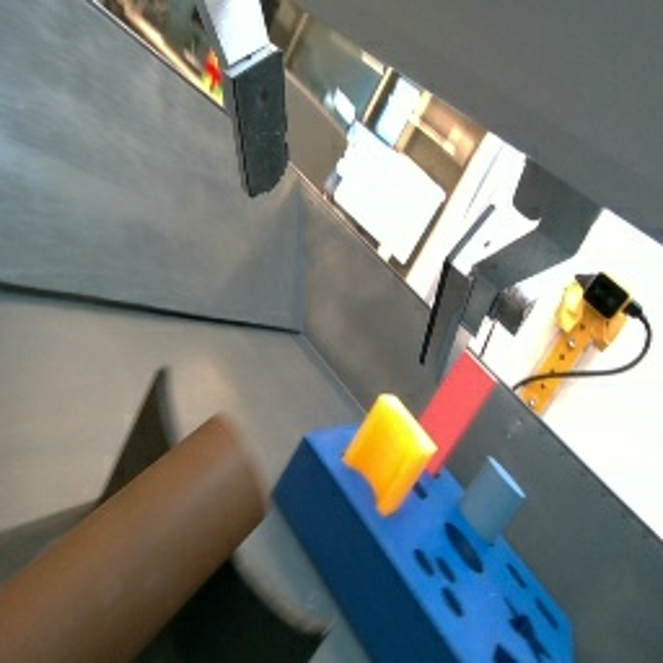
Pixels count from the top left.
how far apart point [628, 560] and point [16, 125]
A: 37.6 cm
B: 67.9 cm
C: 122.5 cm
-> B
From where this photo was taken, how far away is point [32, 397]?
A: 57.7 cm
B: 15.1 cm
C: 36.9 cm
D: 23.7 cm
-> D
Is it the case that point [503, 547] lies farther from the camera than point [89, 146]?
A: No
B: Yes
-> B
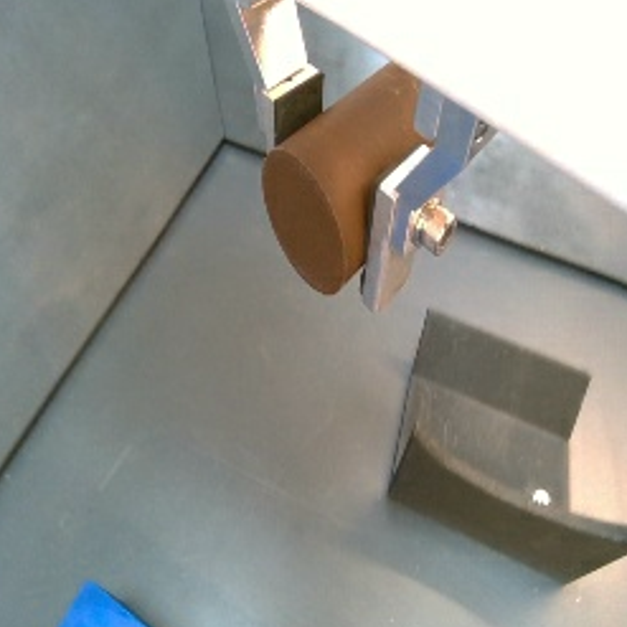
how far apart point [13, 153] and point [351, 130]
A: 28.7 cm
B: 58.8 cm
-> A
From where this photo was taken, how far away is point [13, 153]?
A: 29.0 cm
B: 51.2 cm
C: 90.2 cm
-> A
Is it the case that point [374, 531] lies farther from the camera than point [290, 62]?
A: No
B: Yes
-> B
